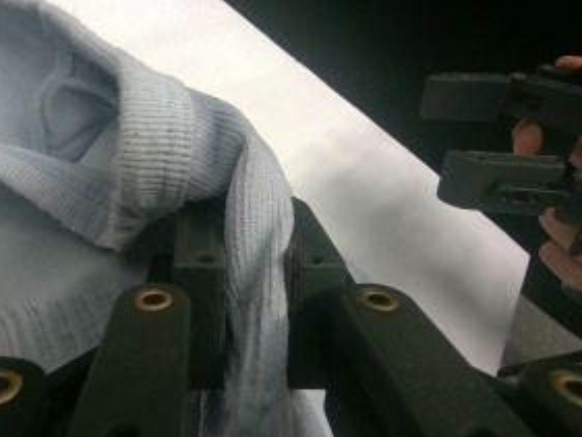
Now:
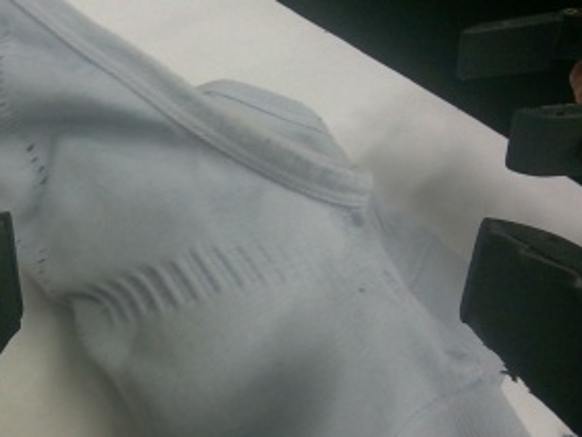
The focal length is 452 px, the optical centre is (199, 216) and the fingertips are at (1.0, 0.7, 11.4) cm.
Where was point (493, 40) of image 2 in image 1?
[454, 89]
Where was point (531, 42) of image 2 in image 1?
[484, 95]
